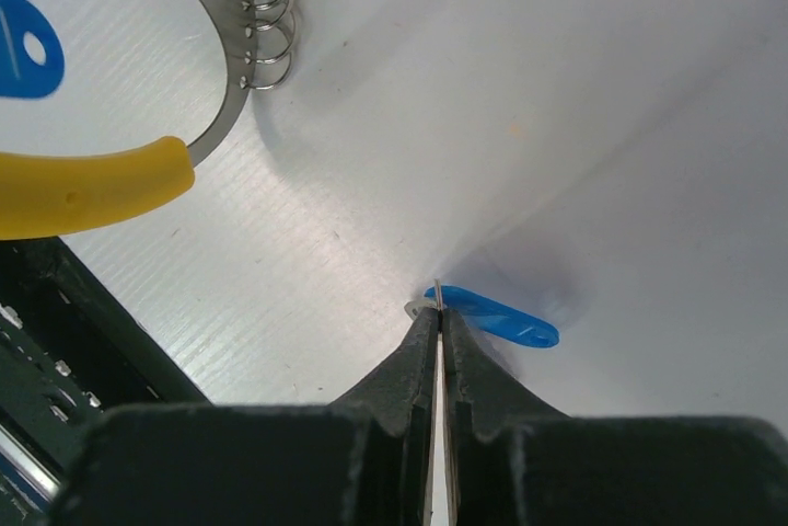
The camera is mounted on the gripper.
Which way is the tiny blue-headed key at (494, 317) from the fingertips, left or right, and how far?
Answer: 19 mm right
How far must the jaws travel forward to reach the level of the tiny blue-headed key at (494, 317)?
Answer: 7 mm
